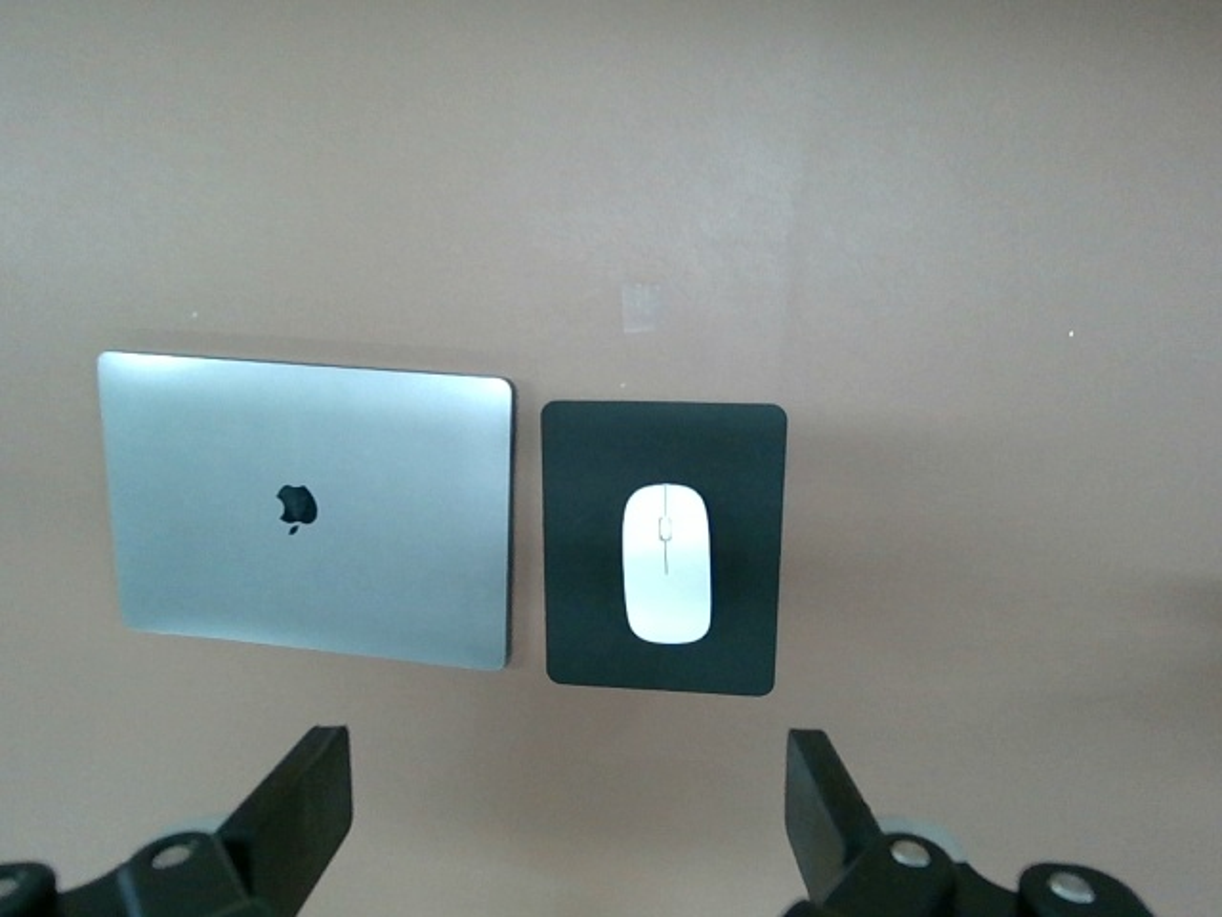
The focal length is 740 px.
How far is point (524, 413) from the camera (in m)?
0.503
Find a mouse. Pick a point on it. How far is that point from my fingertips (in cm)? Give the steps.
Where the fingertips would meet: at (570, 746), depth ≈ 16.4 cm
Mouse: at (669, 581), depth ≈ 50.2 cm
Ahead = object depth − fingertip depth = 50.2 − 16.4 = 33.8 cm
Right of the fingertips ≈ 4.6 cm
Down from the fingertips ≈ 1.5 cm
Straight-line distance = √(ahead² + right² + down²) = √(33.8² + 4.6² + 1.5²) = 34.1 cm
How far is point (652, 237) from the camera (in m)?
0.469
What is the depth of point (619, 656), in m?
0.533
